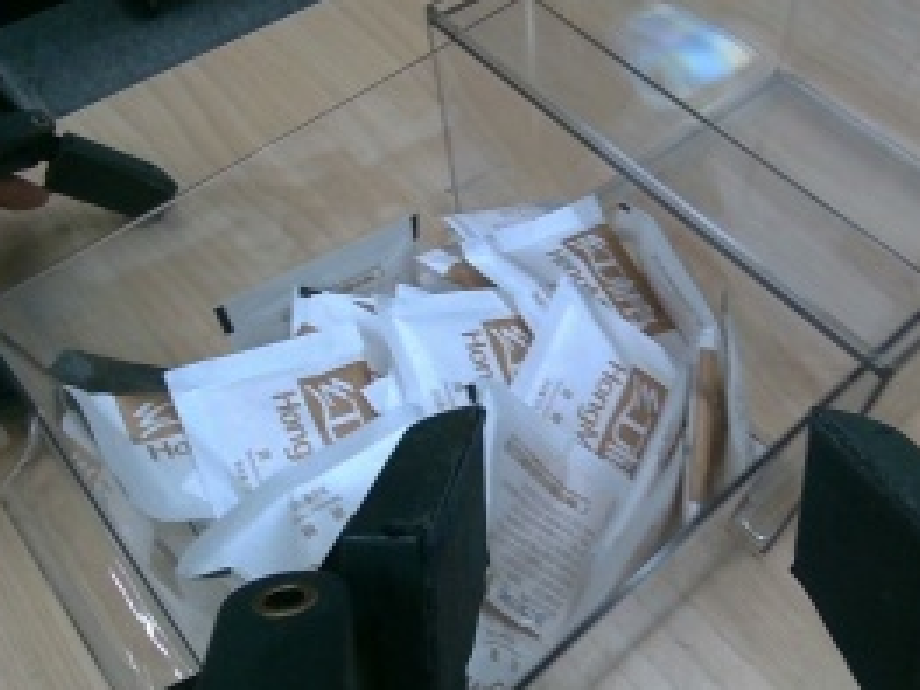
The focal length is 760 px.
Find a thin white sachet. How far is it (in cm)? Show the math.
Position in the image: (267, 401)
Opposite edges: (191, 443), (373, 381)
Apparent span = √((373 − 191)² + (443 − 381)²) = 192 px
Physical span ≈ 4.7 cm
Depth = focal length × physical span / apparent span = 760 × 4.7 / 192 = 18.6 cm
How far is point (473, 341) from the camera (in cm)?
20.9
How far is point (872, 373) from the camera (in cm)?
15.3
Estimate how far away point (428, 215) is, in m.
0.252
